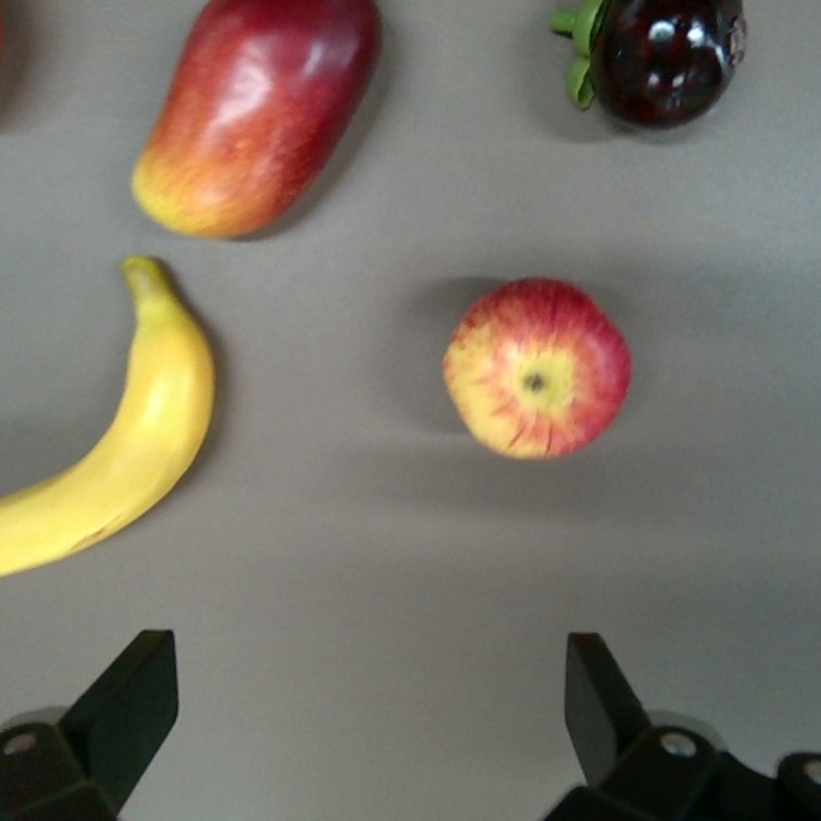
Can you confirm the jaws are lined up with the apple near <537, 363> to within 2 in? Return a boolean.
False
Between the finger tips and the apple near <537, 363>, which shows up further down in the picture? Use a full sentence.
In the picture, the finger tips appear further down.
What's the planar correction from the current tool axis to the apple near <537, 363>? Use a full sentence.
The in-plane displacement from the gripper axis to the apple near <537, 363> amounts to 5.9 cm right and 7.5 cm up.
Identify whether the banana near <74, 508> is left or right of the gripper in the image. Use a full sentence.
To bring the tool in line with the banana near <74, 508>, nudge it left.
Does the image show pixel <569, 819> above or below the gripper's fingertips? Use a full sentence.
Pixel <569, 819> appears below the gripper's fingertips in the image.
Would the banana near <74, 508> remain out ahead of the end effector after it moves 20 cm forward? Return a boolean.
False
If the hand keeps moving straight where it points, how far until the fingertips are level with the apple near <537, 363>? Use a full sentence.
Ignoring sideways offset, the apple near <537, 363> is ahead of the fingertips along the gripper's pointing direction by 10.0 cm.
